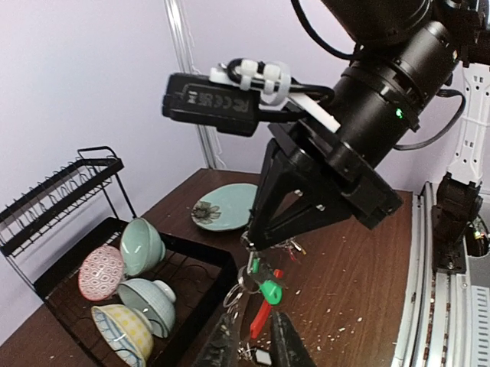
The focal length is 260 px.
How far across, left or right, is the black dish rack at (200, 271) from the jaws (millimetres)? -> left 107 millimetres
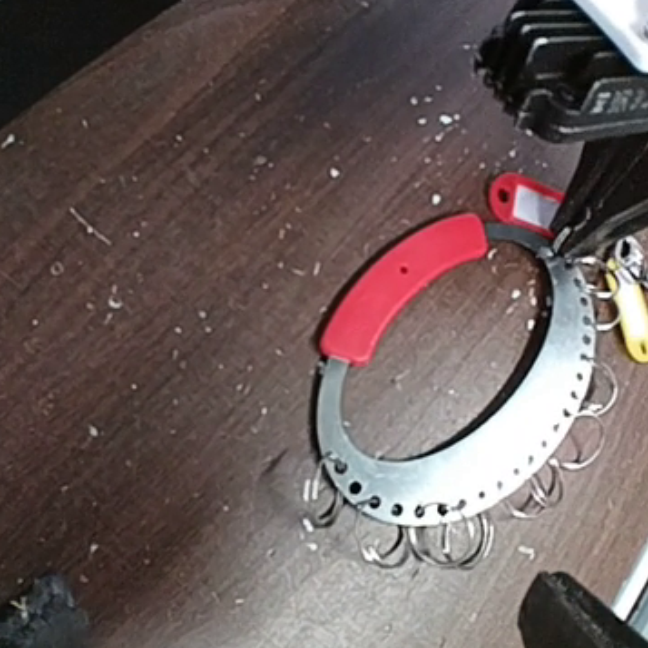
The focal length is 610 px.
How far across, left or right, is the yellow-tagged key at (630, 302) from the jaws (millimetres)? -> right 142 millimetres
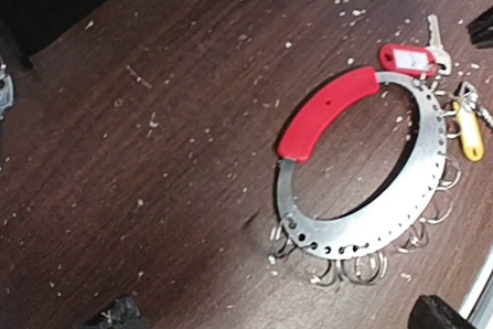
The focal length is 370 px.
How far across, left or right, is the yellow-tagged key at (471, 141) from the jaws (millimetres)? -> right 136 millimetres
